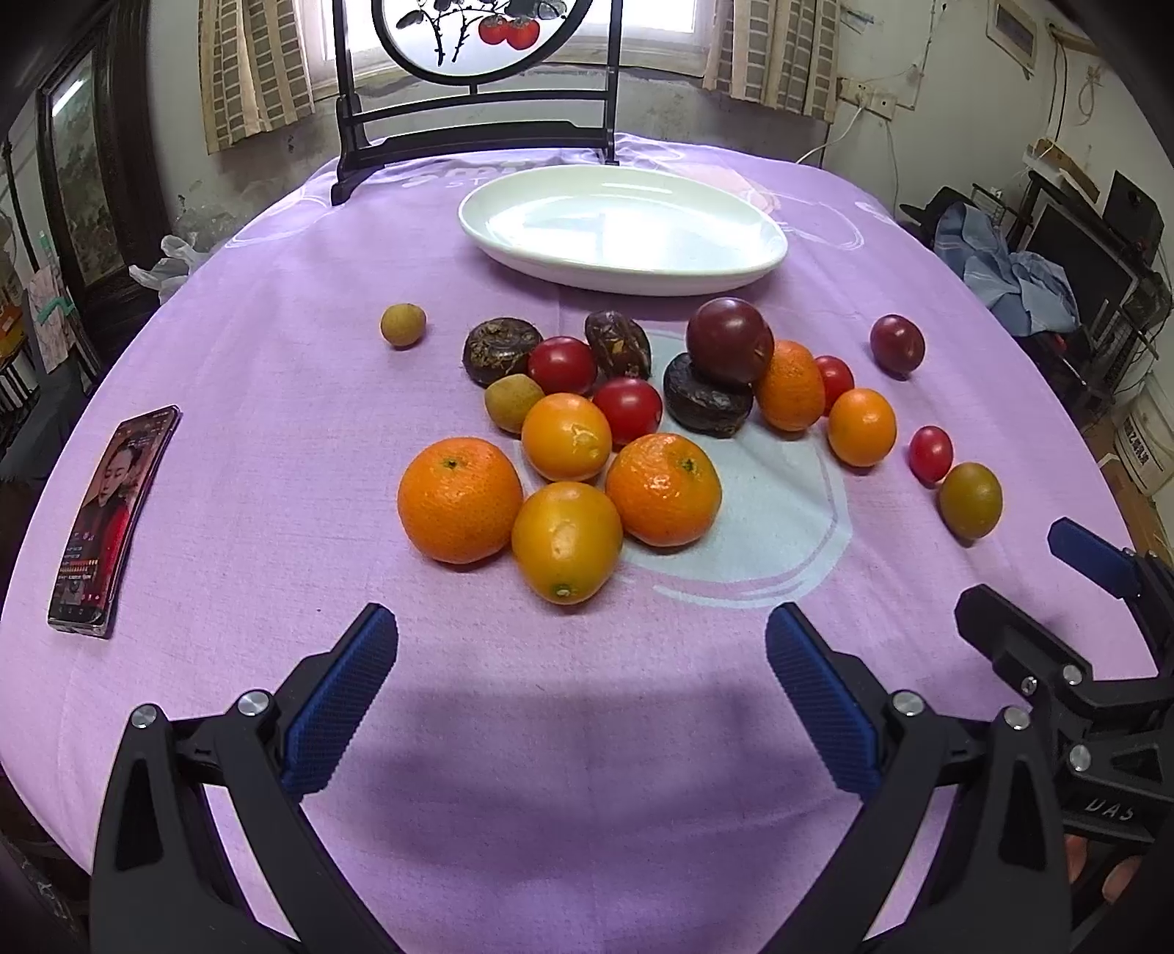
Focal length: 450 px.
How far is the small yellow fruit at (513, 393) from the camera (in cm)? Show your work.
Real size: about 2.5 cm
Opposite edges: (494, 424), (526, 375)
Apparent size = sqrt((526 - 494)^2 + (424 - 375)^2) = 59 px
Distance from the camera = focal length * real size / apparent size = 450 * 2.5 / 59 = 19.1 cm
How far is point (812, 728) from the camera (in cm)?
7.8
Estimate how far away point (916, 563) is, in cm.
16.5
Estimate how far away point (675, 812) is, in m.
0.112
